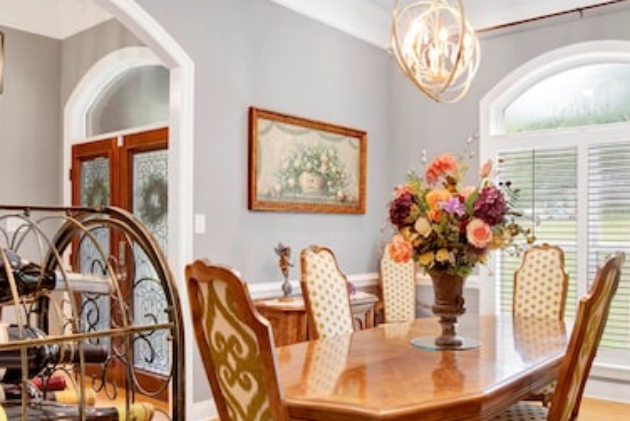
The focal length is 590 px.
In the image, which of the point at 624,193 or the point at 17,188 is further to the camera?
the point at 17,188

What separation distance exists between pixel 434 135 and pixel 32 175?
3424mm

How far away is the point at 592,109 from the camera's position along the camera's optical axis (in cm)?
433

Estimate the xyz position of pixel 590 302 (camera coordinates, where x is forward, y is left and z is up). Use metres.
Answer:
(1.93, -0.94, -0.31)

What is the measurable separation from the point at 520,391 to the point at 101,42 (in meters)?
4.38

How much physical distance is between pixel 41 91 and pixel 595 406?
5.05m

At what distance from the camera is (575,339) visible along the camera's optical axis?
6.29ft

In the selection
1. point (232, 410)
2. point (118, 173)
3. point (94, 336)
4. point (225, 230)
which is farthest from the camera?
point (118, 173)

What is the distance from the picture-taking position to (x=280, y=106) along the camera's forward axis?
4.40 meters

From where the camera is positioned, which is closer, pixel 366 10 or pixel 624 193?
pixel 624 193

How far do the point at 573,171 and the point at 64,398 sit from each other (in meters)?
4.06

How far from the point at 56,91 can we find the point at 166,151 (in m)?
1.56

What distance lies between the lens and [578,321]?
6.34 ft

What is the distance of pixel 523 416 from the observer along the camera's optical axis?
2.22m

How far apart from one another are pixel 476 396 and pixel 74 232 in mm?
1199

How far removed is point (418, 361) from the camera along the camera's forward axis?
2240 mm

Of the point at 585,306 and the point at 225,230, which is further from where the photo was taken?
the point at 225,230

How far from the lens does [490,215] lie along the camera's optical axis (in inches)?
88.9

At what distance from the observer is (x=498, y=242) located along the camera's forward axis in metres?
2.30

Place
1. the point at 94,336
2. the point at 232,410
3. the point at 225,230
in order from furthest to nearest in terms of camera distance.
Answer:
the point at 225,230
the point at 232,410
the point at 94,336

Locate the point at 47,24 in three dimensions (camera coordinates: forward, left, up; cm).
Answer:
(532, 224, 157)

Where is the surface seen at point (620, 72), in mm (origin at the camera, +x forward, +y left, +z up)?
(4232, -2254, 1012)

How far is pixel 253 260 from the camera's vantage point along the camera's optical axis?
13.7ft
